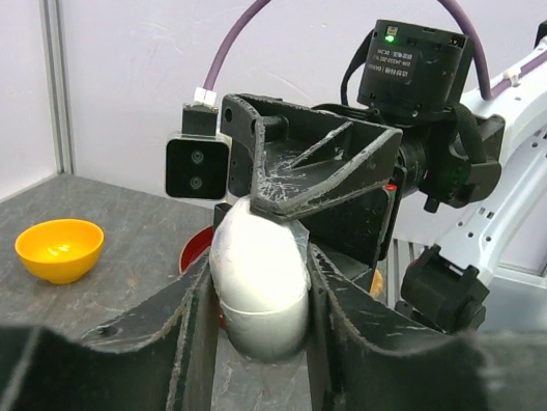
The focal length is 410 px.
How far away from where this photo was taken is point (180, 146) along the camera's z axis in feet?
0.847

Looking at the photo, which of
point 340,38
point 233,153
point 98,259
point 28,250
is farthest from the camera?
point 340,38

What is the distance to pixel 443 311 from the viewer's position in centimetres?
43.8

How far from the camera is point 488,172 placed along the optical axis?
0.971 feet

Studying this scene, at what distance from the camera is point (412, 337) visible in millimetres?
71

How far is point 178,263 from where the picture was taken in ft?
2.112

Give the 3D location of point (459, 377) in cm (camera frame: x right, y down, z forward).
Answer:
(1.6, 1.5, 3.5)

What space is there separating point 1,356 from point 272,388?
46.9 cm

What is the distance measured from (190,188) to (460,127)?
0.631 ft

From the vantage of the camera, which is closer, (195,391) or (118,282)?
(195,391)

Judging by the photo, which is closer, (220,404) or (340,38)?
(220,404)

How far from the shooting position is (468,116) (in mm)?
282

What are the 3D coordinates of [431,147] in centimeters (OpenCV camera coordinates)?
(11.4, -4.1, 29.3)

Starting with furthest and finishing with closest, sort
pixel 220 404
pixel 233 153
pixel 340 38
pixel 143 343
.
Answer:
pixel 340 38 > pixel 220 404 > pixel 233 153 > pixel 143 343

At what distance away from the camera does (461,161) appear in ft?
0.927

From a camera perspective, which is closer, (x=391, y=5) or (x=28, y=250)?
(x=28, y=250)

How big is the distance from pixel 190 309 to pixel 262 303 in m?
0.023

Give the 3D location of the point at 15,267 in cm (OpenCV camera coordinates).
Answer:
(-37.7, 9.0, 58.0)

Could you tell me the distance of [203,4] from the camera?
2.341 feet

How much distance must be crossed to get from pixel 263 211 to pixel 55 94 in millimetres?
877

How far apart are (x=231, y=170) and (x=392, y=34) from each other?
126 mm

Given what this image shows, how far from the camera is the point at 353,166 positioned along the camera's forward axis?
15.3 cm

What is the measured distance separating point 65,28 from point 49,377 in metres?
0.931
